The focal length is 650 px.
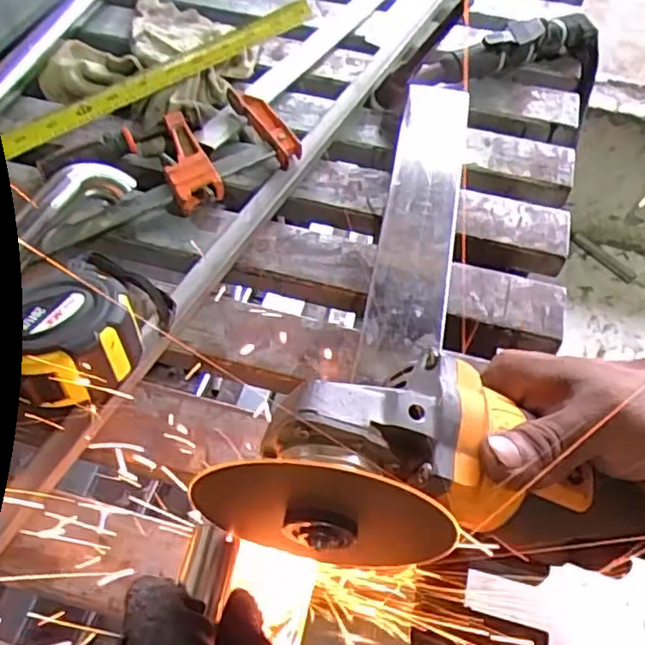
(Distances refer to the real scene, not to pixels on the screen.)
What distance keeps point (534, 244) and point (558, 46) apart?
0.754ft

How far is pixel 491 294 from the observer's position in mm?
445

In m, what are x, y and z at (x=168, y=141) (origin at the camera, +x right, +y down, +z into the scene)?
(-0.117, -0.138, 0.492)

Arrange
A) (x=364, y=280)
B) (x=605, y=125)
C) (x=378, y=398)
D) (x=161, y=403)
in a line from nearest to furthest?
(x=378, y=398) < (x=161, y=403) < (x=364, y=280) < (x=605, y=125)

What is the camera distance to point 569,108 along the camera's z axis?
22.26 inches

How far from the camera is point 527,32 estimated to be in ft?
1.830

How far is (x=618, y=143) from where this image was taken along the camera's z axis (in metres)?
1.373

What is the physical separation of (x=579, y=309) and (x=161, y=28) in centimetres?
122.8

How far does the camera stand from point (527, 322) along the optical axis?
0.433m

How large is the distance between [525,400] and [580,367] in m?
0.030

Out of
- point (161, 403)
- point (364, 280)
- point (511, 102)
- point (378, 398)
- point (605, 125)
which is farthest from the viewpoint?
point (605, 125)

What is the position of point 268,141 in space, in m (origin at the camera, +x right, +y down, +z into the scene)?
(-0.041, -0.138, 0.492)

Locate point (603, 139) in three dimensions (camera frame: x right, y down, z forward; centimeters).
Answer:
(60.2, -39.2, 138.3)

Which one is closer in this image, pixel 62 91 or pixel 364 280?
pixel 364 280

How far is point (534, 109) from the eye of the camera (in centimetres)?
56.2

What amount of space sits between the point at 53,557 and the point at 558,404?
0.264 meters

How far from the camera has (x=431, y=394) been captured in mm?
271

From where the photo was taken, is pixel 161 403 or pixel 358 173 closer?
pixel 161 403

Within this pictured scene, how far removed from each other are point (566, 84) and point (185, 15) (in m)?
0.362

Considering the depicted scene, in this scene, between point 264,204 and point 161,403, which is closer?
point 161,403

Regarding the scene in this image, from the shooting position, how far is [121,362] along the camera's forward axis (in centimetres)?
36.5

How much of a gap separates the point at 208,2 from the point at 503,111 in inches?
12.22

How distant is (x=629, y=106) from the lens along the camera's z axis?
136.8 cm
